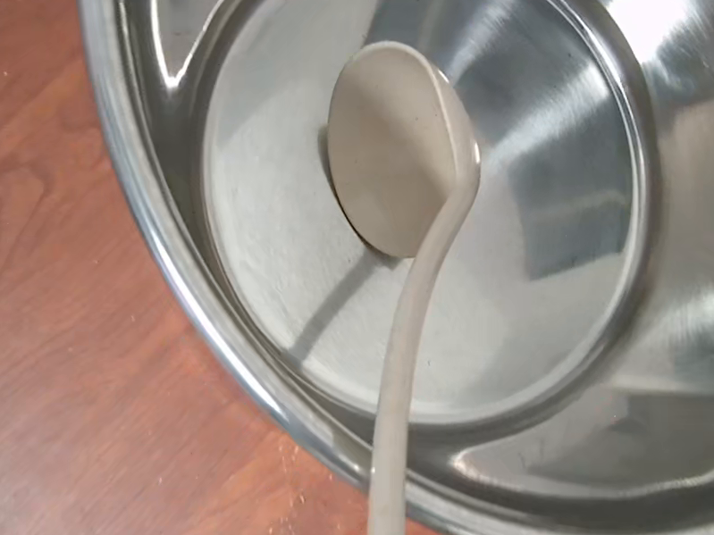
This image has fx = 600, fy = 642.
What's the 3D distance the spot at (79, 226) to the spot at (12, 504)? (in meters)
approx. 0.119 m
Camera-to-spot at (136, 396) range? (in meters)
approx. 0.281 m
Check whether the distance from the camera to the spot at (449, 319) exceeds 0.1 m. Reply YES or NO.
YES
Assess if the spot at (105, 99) is at a larger distance from the camera than the spot at (293, 169). Reply YES or NO.
NO
Is the separation between the spot at (79, 226) and the camera under 0.2 m? Reply YES or NO.
NO
